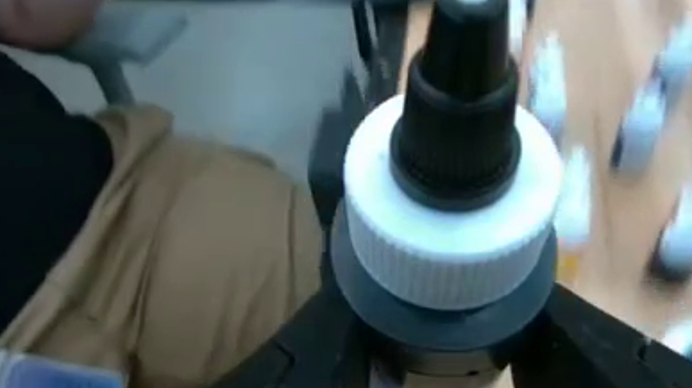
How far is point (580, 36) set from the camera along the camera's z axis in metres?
0.367

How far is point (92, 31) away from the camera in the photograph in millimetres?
679

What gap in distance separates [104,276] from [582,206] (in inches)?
18.05

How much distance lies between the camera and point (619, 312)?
244 millimetres

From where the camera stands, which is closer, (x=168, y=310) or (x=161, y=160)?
(x=168, y=310)

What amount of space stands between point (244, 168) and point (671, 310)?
0.468 m

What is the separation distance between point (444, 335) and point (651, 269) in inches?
8.45

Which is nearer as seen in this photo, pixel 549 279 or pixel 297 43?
pixel 549 279

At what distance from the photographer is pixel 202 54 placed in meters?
1.789

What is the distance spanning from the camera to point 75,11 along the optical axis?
0.654 meters

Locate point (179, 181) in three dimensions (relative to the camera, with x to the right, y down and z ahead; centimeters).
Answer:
(-16.7, -1.3, 59.8)

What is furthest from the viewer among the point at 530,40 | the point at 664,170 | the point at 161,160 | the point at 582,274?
the point at 161,160

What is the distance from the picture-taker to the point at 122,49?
0.660m

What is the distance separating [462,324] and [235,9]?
2004 mm

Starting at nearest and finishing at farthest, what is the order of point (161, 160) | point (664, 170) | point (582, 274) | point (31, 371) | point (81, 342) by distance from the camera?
point (582, 274)
point (664, 170)
point (31, 371)
point (81, 342)
point (161, 160)

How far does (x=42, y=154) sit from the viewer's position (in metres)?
0.536

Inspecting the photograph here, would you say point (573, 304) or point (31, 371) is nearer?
point (573, 304)

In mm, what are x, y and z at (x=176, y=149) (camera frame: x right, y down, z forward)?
(-180, -48, 633)

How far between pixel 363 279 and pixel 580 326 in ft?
0.100

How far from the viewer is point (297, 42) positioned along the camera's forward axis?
177.2cm

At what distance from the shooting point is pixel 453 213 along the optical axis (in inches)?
2.85

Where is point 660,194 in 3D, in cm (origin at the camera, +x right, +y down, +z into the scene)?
(15.8, 0.0, 28.1)
